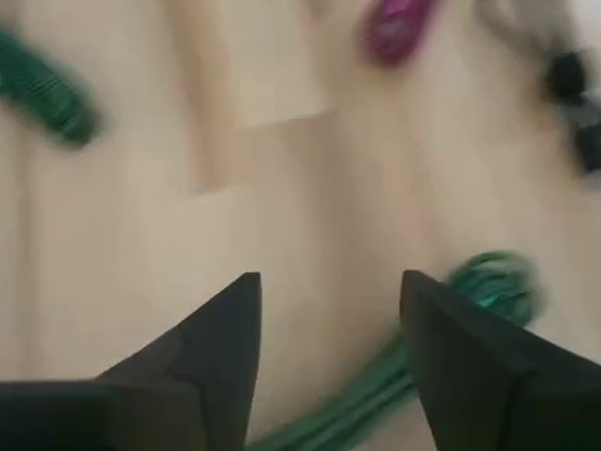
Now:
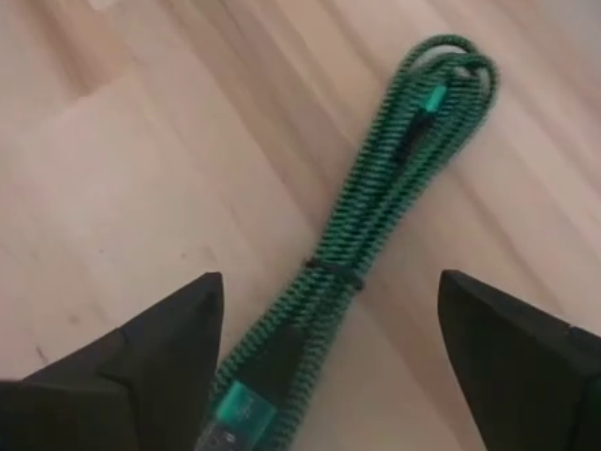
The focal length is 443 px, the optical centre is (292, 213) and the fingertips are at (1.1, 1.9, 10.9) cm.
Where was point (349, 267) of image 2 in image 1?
[349, 429]
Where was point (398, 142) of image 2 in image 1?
[423, 335]
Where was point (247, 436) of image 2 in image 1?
out of view
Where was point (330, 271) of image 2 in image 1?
[332, 427]
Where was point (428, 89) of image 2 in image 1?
[485, 291]
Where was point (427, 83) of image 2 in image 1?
[485, 286]
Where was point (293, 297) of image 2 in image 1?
[298, 435]
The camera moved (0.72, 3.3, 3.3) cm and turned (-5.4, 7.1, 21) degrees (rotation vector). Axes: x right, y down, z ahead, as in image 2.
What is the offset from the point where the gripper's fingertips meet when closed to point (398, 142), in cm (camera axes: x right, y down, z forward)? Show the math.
Same point in image 1: (423, 335)
Lens distortion: small
Corrected for the turn = (423, 335) rotated by (5.4, -7.1, -21) degrees = (390, 246)
Disparity in y = 246 - 142 = 104 px
Pixels from centre = 246 - 213 = 33 px
Depth = (focal length * move down - pixels from centre * move ahead) / disparity = (443 * 3.3 - 33 * 3.3) / 104 = (1461.9 - 108.9) / 104 = 1353 / 104 = 13.0 cm
Right of the camera = (x - centre x) * depth / focal length = (398 - 292) * 13.0 / 443 = 3.1 cm
Down from the camera = (y - centre y) * depth / focal length = (142 - 213) * 13.0 / 443 = -2.1 cm
Offset = (right, down, depth) - fingertips = (3.1, -2.1, 13.0) - (1.1, 1.9, 10.9) = (2.0, -4.0, 2.1) cm
Would closing now pinch that exact spot? no
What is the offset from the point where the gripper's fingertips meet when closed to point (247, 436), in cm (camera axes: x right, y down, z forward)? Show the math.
Same point in image 1: out of view, so can't triangulate
Depth by eye ≈ 11.5 cm
Right of the camera = (x - centre x) * depth / focal length = (247 - 292) * 11.5 / 443 = -1.2 cm
Down from the camera = (y - centre y) * depth / focal length = (436 - 213) * 11.5 / 443 = 5.8 cm
Offset = (right, down, depth) - fingertips = (-1.2, 5.8, 11.5) - (1.1, 1.9, 10.9) = (-2.3, 3.9, 0.6) cm
Would closing now pinch that exact spot? no
